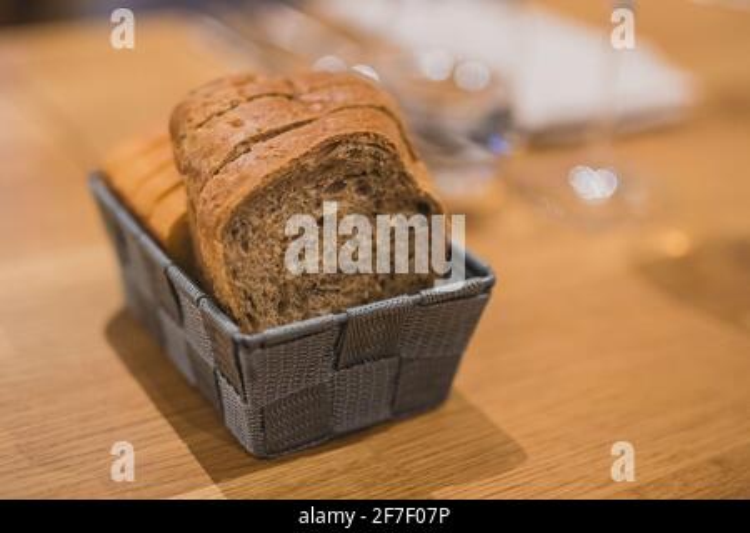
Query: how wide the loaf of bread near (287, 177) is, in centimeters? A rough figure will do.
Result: Maybe 13 cm.
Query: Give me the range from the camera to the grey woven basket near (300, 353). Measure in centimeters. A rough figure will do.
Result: It's about 71 cm away.
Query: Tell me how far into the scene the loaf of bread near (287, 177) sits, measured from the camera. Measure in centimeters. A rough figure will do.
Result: Around 71 cm.
